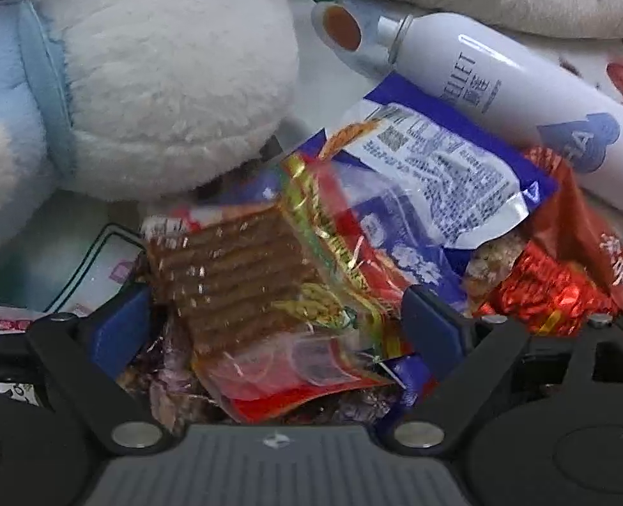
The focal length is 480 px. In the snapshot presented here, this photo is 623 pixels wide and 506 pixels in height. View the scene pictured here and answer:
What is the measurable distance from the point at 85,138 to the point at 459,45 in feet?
0.635

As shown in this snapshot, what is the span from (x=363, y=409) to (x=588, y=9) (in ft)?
1.230

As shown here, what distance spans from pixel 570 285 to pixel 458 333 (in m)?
0.111

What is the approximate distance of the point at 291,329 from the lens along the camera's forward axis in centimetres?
14.4

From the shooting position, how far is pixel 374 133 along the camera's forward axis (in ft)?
0.741

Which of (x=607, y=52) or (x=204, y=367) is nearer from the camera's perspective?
(x=204, y=367)

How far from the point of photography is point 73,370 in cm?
7.6

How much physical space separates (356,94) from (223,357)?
0.603 ft

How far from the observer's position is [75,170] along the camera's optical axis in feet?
0.488

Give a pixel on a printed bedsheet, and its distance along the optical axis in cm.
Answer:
(344,62), 27.6 cm

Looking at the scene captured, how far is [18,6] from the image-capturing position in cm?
12.6

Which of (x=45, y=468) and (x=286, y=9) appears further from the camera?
(x=286, y=9)

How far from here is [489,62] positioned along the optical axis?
0.230 m

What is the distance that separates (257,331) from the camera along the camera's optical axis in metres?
0.140

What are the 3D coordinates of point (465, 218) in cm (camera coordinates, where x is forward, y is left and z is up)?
(20.2, -6.7, 1.4)

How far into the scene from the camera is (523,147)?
244 mm

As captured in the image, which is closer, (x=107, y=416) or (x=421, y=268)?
(x=107, y=416)

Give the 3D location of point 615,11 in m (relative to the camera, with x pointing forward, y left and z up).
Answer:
(0.328, -0.281, 0.202)
